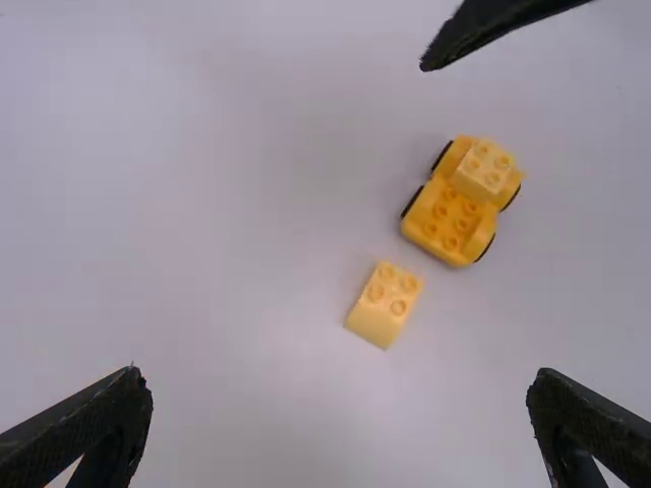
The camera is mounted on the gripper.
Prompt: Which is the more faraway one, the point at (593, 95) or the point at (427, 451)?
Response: The point at (593, 95).

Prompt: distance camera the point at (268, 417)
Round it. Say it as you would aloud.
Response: Twenty-four centimetres.

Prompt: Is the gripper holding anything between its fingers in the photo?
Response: No, nothing is held between the gripper's fingers.

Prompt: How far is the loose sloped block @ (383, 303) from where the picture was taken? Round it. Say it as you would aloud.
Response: Twenty-four centimetres.

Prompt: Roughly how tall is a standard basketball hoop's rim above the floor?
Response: About 3 metres (10 feet)

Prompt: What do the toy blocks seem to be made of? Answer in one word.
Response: Plastic

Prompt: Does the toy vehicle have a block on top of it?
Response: Yes, a pale yellow block sits on top of it.

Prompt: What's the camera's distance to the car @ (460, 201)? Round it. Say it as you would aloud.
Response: Twenty-eight centimetres.

